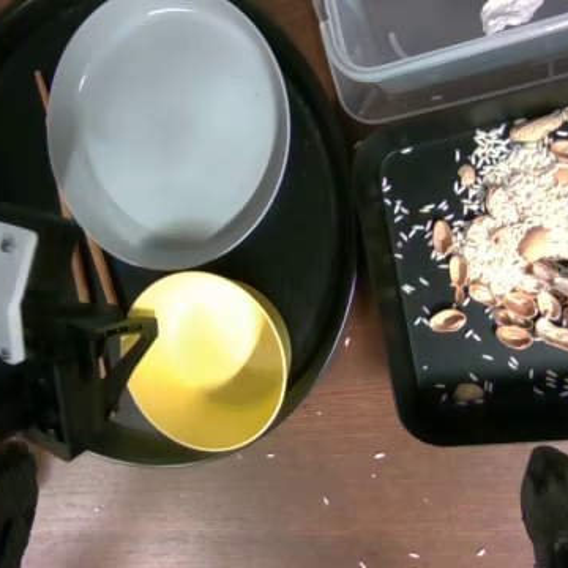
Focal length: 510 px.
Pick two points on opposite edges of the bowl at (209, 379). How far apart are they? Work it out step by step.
Real size ≈ 11.7 cm
Edge pixels: (207, 450), (211, 275)
Apparent size = √((211 − 207)² + (450 − 275)²) = 175 px
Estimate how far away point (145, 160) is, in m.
0.373
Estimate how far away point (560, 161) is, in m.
0.286
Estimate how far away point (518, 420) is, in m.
0.305
